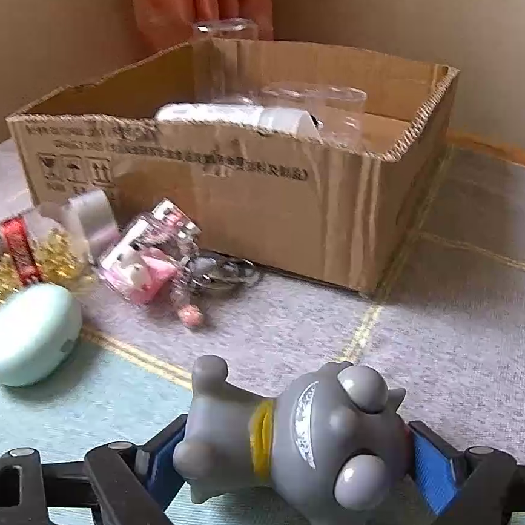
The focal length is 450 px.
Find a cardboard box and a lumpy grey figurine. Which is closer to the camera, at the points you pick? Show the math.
Cardboard box: pixel (316, 210), depth ≈ 19.8 cm
Lumpy grey figurine: pixel (329, 442), depth ≈ 10.6 cm
Comparison: 10.6 < 19.8
Closer: lumpy grey figurine
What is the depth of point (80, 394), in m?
0.182
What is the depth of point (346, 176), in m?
0.181
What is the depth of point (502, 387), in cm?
19.0
